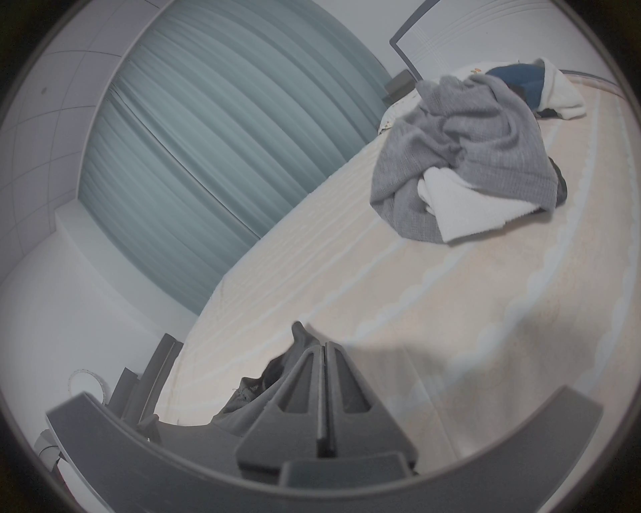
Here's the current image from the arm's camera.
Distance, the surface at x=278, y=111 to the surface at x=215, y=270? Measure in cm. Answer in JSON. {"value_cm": 160.1}
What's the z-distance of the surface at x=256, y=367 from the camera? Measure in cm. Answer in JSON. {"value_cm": 23.7}
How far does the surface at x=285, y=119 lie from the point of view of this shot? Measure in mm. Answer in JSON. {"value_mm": 1035}
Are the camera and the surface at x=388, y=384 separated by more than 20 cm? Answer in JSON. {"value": false}
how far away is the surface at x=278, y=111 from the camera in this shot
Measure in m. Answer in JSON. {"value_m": 1.000}
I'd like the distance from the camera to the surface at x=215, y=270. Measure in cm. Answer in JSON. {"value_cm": 168.9}
